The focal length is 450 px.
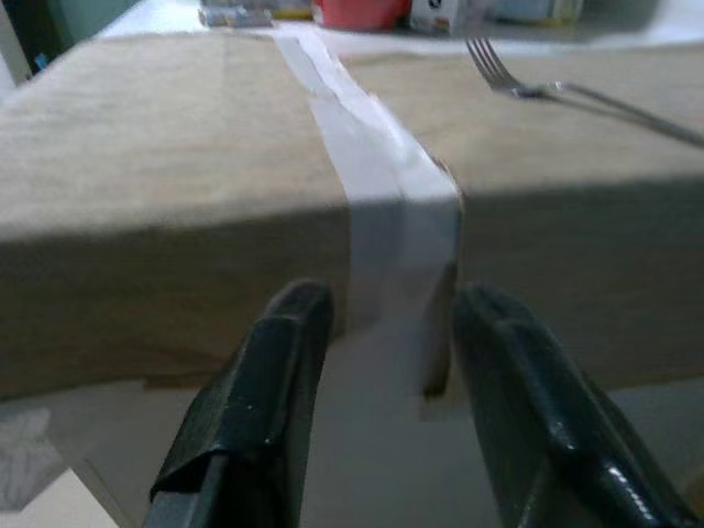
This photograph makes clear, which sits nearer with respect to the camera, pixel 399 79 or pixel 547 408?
pixel 547 408

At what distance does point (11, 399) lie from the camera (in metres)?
0.184

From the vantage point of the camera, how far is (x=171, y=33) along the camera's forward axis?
0.406 m

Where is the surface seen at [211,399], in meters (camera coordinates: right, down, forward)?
(-0.021, 0.020, 0.064)

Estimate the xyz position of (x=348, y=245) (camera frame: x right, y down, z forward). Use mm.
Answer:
(-3, -8, 177)

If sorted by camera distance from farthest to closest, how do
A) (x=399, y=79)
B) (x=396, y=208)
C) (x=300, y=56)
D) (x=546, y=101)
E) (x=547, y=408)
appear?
(x=300, y=56)
(x=399, y=79)
(x=546, y=101)
(x=396, y=208)
(x=547, y=408)

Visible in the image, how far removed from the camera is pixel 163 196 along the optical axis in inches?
6.53

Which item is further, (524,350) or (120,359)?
(120,359)

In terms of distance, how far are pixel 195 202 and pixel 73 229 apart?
41mm

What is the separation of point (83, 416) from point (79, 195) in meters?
0.107

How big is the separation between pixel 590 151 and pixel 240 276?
172 millimetres

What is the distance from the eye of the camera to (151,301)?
0.169 meters

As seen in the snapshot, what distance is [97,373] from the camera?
0.608 feet

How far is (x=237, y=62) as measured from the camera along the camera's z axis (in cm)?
33.3

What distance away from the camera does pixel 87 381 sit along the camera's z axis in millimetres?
187

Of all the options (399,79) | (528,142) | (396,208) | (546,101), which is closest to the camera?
(396,208)

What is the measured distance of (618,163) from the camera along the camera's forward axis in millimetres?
199

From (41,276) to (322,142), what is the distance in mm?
127

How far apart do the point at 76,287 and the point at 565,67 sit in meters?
0.353

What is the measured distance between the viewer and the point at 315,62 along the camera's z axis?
34.2cm

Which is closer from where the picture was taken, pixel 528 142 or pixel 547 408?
pixel 547 408

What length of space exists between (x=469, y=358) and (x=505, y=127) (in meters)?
0.180

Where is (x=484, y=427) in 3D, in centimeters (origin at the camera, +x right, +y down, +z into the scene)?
(2.3, 2.9, 7.9)
